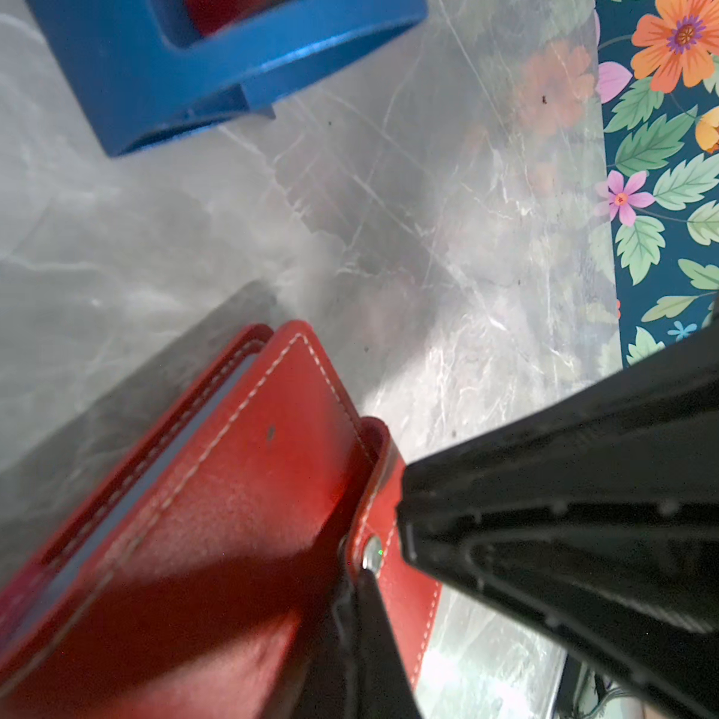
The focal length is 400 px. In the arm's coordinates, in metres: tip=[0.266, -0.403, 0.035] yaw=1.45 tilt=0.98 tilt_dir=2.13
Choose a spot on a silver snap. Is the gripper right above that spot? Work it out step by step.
Silver snap: pixel (371, 553)
Where the gripper would land: (307, 564)
Error right in the image ≈ 0.001 m
Error up in the image ≈ 0.007 m
Image right, in the arm's axes = (cos(yaw), sin(yaw)) = (cos(1.45), sin(1.45)) = (0.121, 0.993)
Image up, in the arm's axes = (-sin(yaw), cos(yaw)) = (-0.993, 0.121)
Move = error right × image right + error up × image up = 0.001 × (0.121, 0.993) + 0.007 × (-0.993, 0.121) = (-0.007, 0.002) m
New position = tip + move = (0.266, -0.403) + (-0.007, 0.002) = (0.259, -0.401) m
Length of the move = √((-0.007)² + 0.002²) = 0.007 m
Lined up (within 0.02 m)? 0.007 < 0.02, so yes
